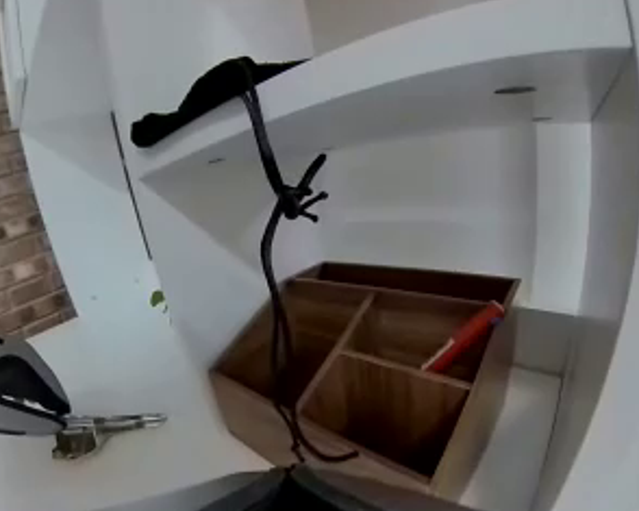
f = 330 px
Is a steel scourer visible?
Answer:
no
